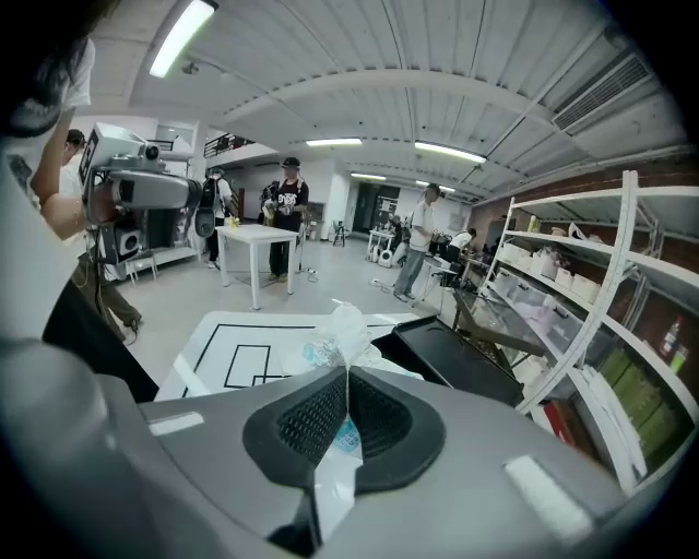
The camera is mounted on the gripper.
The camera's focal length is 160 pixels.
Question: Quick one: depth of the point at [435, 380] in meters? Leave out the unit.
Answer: 0.23

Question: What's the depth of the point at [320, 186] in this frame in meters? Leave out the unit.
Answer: 4.64

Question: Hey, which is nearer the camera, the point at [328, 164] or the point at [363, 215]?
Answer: point at [328, 164]

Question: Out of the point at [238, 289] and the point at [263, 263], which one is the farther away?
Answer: point at [263, 263]

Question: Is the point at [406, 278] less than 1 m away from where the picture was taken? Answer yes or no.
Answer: No.

